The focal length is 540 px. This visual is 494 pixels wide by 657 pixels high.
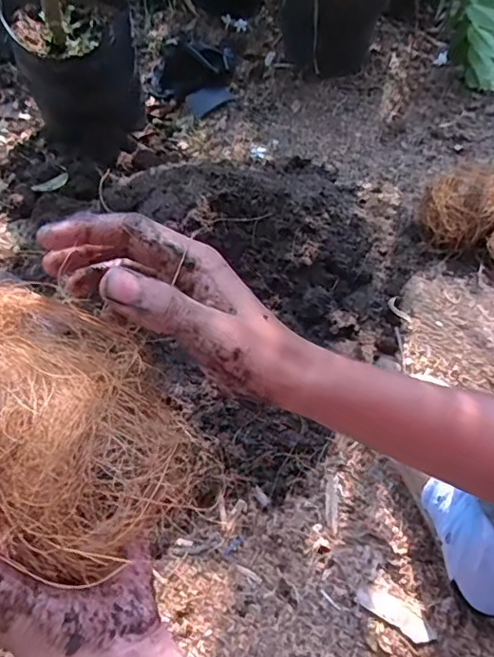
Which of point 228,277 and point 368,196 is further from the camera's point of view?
point 368,196

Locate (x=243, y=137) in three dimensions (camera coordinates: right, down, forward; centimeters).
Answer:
(-0.6, -34.4, 96.3)

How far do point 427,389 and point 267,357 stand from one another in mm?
110

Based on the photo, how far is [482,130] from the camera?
945 millimetres

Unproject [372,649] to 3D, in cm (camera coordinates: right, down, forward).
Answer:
(12.6, 32.1, 53.4)

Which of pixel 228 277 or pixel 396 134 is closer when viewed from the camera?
pixel 228 277

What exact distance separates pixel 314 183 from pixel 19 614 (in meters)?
0.70

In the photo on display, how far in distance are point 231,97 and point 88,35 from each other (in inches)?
10.95

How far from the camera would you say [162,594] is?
0.57 metres

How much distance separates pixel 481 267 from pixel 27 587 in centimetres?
64.3

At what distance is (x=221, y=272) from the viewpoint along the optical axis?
11.01 inches

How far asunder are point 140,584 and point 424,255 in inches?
22.68

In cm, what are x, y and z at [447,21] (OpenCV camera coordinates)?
(43.0, -65.7, 114.7)

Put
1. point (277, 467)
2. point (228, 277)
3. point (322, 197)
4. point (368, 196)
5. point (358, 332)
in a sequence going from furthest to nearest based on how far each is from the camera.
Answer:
1. point (368, 196)
2. point (322, 197)
3. point (358, 332)
4. point (277, 467)
5. point (228, 277)

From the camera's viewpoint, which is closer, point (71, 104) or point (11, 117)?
point (71, 104)

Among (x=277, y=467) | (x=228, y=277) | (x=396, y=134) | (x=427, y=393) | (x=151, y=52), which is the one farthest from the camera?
(x=151, y=52)

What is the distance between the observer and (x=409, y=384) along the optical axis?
1.050 feet

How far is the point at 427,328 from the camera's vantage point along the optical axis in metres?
0.68

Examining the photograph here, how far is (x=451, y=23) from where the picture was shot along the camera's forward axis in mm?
1147

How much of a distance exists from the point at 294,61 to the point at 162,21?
368 millimetres

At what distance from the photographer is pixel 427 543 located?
0.58 m

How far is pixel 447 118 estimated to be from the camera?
95.7 cm

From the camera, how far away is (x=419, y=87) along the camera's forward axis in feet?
3.40
